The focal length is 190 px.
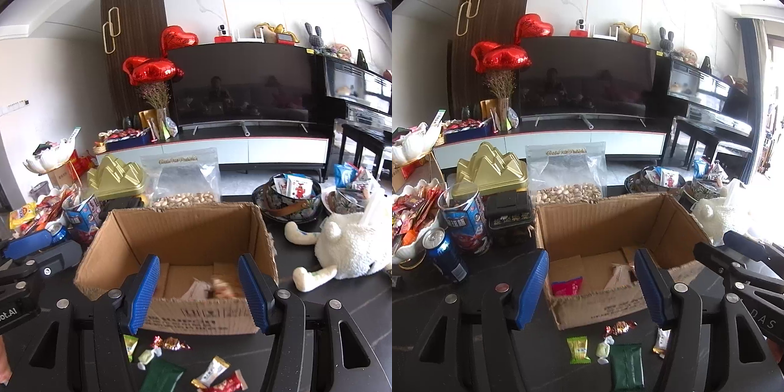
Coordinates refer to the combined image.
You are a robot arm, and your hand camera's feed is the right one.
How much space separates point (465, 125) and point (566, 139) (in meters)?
0.821

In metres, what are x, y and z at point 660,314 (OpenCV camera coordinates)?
(0.031, 0.050, 0.062)

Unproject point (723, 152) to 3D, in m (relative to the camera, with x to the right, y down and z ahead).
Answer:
(1.337, -0.451, 1.443)

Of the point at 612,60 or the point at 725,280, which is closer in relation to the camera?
the point at 725,280

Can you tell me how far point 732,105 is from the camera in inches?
60.01

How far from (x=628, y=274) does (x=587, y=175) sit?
28.1cm

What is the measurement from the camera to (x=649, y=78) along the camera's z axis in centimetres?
140.0

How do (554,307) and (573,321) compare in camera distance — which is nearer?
(554,307)

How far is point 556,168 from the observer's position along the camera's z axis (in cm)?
46.2

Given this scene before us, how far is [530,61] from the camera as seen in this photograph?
44.71 inches

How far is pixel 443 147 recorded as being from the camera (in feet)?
3.522

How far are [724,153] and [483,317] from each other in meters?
2.006

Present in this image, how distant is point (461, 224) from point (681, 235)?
40.7 centimetres

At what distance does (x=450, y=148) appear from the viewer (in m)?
1.102

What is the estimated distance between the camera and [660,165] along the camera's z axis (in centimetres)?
162.4

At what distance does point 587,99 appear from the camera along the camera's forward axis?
1447mm

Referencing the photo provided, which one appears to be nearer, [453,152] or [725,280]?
[725,280]
